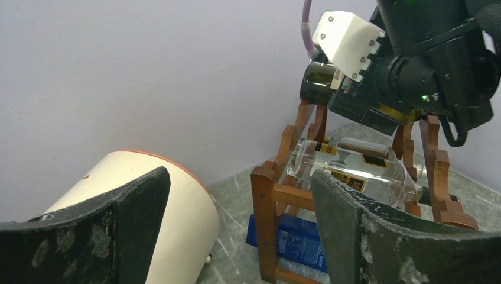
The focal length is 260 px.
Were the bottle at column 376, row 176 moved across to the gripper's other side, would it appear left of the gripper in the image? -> yes
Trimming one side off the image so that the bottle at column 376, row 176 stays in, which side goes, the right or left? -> left
